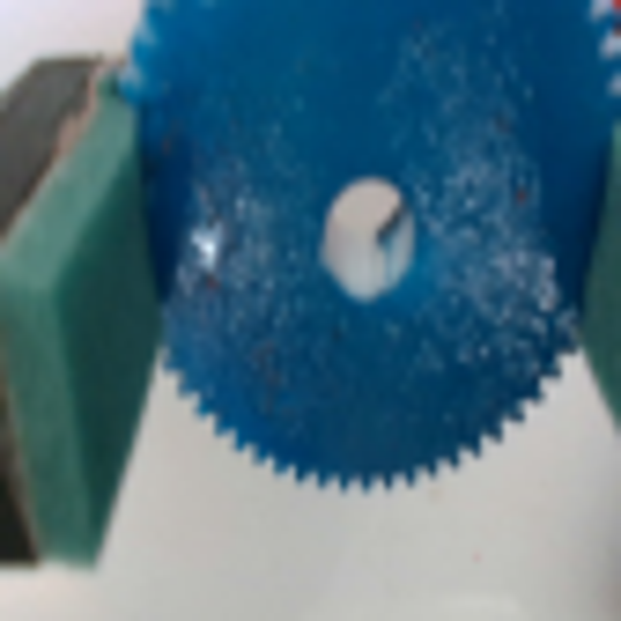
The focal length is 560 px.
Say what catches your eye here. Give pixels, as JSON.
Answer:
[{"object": "blue gear", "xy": [351, 262]}]

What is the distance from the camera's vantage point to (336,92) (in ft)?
0.36

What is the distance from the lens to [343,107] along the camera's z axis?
0.11 metres

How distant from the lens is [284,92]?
0.11m
